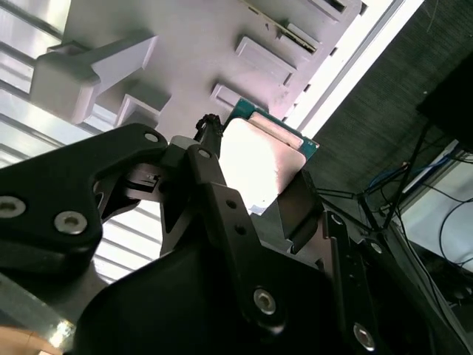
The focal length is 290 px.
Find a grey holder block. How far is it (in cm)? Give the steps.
Pixel: (250, 51)
Edge pixels: (238, 43), (289, 78)
Span in pixels = √((289 − 238)² + (78 − 43)²) = 62 px
True span ≈ 5.5 cm
Depth = focal length × true span / span in pixels = 290 × 5.5 / 62 = 25.7 cm
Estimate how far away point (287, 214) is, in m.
0.15
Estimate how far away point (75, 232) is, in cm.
6.3
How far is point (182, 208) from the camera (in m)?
0.10
